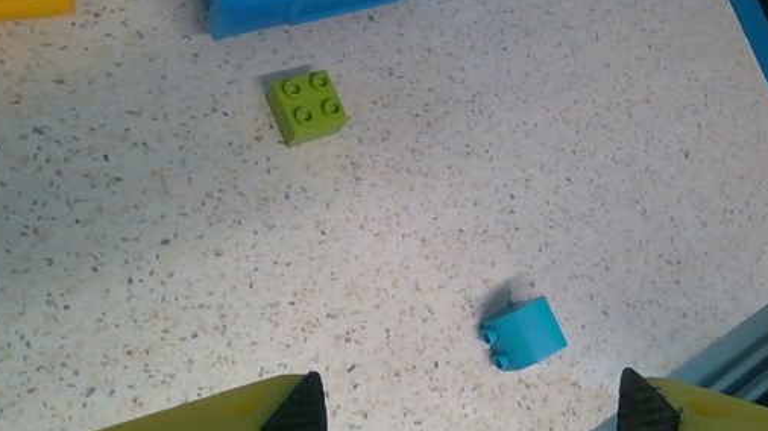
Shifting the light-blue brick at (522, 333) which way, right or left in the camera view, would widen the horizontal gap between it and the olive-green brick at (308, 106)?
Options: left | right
right
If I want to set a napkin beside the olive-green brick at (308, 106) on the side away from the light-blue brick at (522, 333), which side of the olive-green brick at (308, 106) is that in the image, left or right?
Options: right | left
left
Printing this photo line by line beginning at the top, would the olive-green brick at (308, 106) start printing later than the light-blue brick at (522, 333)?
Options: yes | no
no
